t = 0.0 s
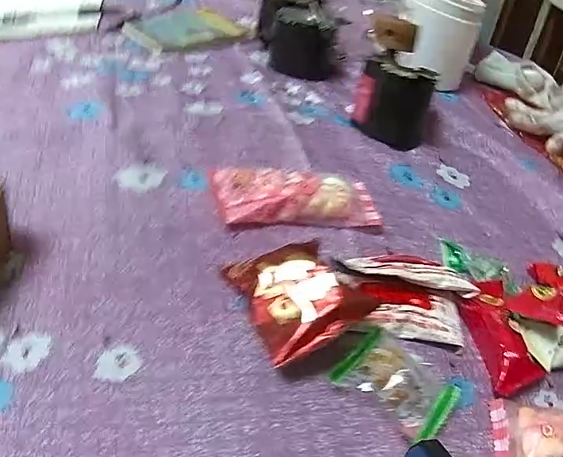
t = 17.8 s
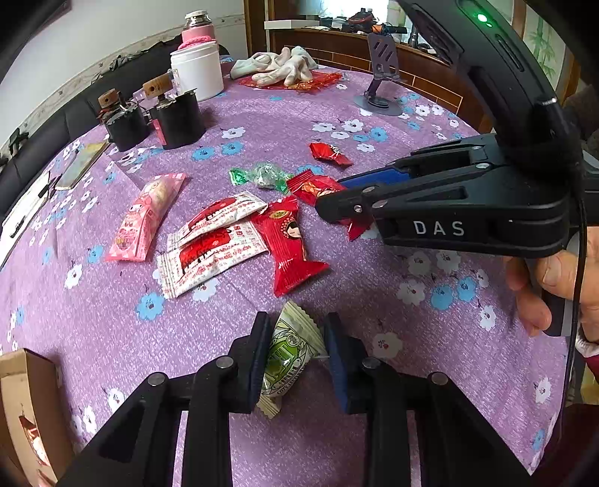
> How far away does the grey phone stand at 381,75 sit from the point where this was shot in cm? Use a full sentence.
The grey phone stand at 381,75 lies at roughly 23.6 cm from the camera.
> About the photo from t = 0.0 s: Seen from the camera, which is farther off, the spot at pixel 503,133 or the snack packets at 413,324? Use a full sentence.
From the camera's viewpoint, the farther of the spot at pixel 503,133 and the snack packets at 413,324 is the spot at pixel 503,133.
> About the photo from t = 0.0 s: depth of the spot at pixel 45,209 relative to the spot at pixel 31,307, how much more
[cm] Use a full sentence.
With the spot at pixel 31,307 set to zero depth, the spot at pixel 45,209 sits at 4.6 cm.
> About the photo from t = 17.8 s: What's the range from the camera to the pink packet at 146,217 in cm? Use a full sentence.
The photo places the pink packet at 146,217 at a depth of 14.8 cm.
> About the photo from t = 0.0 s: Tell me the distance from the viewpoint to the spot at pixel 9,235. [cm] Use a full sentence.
The range from the camera to the spot at pixel 9,235 is 21.0 cm.
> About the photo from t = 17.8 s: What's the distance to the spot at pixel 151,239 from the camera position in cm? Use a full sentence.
The z-distance from the camera to the spot at pixel 151,239 is 15.0 cm.
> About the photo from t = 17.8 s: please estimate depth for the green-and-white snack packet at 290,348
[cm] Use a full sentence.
Judging by eye, the green-and-white snack packet at 290,348 is 10.2 cm from the camera.
